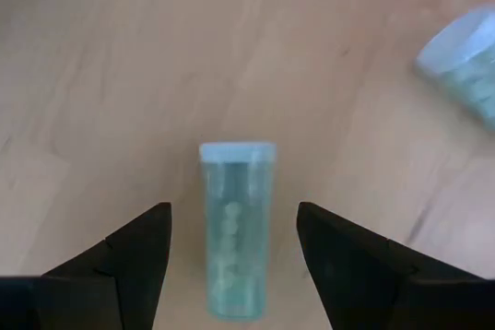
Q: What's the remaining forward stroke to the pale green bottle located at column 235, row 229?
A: 0.5 in
